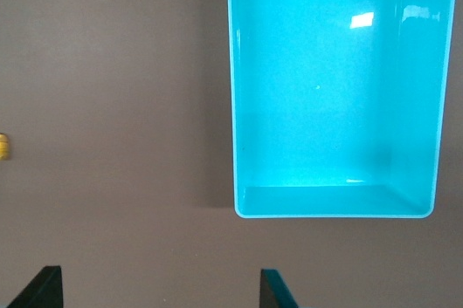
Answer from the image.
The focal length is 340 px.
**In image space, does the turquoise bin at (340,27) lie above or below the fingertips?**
Above

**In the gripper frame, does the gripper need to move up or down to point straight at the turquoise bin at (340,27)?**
Up

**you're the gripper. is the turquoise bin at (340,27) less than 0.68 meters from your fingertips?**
Yes

